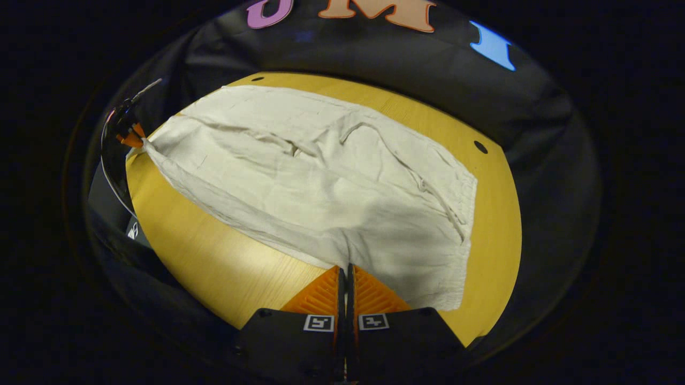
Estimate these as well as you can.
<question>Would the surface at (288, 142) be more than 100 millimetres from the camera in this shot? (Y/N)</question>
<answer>Y</answer>
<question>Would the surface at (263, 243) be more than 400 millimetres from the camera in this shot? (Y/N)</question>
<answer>N</answer>
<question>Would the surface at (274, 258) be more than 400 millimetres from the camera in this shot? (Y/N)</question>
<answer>N</answer>
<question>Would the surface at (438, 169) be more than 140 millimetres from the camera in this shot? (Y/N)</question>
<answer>Y</answer>
